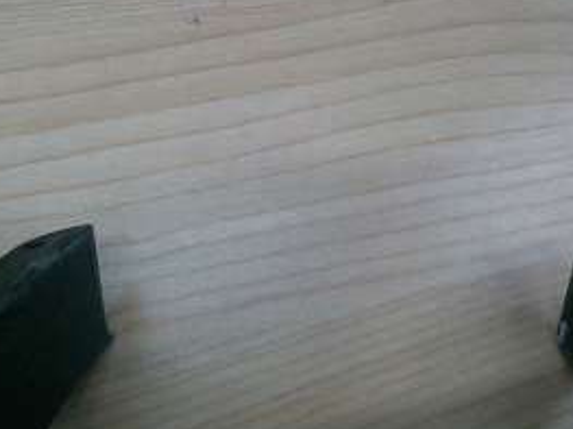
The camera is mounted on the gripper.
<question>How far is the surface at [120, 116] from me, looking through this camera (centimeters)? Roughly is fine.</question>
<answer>12 cm</answer>
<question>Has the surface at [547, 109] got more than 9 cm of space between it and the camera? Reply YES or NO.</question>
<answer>YES</answer>
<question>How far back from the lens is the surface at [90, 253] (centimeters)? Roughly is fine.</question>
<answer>8 cm</answer>
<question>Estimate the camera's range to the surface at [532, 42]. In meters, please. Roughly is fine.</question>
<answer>0.13 m</answer>
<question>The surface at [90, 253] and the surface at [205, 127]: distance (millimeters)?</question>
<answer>50 mm</answer>
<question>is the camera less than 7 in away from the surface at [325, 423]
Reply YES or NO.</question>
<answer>YES</answer>
